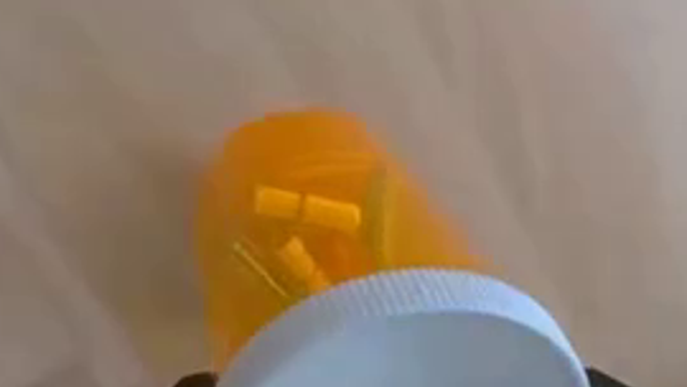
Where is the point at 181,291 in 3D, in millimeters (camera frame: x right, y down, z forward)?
(-56, 35, 285)

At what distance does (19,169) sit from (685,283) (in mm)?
213

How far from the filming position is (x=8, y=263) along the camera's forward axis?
0.882 ft

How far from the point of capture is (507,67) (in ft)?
0.980

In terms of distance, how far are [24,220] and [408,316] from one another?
21.8 cm

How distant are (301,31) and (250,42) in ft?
0.061

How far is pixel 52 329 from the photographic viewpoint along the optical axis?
0.897ft

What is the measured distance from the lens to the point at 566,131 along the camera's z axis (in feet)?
0.965

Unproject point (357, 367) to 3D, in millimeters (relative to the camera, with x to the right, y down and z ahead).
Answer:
(1, 18, 84)

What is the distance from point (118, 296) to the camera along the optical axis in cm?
27.9

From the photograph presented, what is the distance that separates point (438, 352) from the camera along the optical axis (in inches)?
3.35

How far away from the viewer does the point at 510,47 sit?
29.7 centimetres

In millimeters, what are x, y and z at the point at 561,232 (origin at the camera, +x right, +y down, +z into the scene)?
(80, 15, 304)

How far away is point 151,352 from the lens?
28.3 centimetres

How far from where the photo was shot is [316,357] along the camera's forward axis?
8.3 centimetres
